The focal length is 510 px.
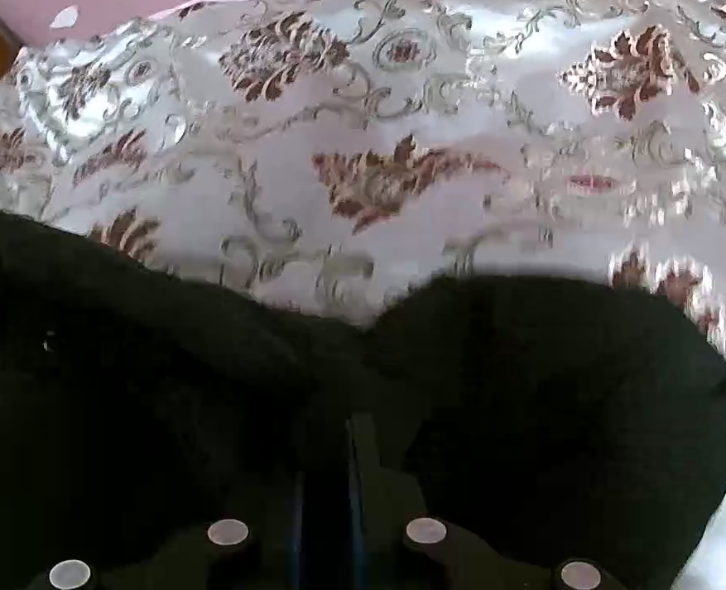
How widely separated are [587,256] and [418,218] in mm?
137

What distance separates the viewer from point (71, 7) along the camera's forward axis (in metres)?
0.973

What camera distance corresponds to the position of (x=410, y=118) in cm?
52.9

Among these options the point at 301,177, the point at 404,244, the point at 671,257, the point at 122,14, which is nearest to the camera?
the point at 671,257

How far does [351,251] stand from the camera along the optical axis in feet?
1.318

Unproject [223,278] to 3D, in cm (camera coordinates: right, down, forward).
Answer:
(-11.8, -1.4, 42.5)

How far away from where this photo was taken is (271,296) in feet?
1.325

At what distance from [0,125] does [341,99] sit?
0.867 meters

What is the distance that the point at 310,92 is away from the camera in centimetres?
58.1

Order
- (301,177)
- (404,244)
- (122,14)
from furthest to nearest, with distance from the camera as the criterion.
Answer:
(122,14), (301,177), (404,244)

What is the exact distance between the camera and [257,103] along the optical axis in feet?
1.986

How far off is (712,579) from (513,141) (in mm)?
421

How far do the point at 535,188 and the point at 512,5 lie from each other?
1.048 feet

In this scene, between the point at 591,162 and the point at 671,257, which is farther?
the point at 591,162

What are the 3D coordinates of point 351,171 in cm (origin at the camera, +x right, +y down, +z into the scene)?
(-1.0, -12.3, 49.9)

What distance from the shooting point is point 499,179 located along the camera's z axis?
38.9 cm

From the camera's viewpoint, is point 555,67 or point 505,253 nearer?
point 505,253

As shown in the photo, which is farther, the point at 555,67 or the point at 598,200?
the point at 555,67

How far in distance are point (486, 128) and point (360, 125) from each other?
0.451ft

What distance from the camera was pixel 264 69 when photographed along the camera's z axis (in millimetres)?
627

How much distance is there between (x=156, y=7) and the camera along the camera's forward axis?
0.956m

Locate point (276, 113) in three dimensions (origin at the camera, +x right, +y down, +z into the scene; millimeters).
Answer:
(-99, -216, 574)

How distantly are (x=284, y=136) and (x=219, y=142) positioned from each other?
2.91 inches
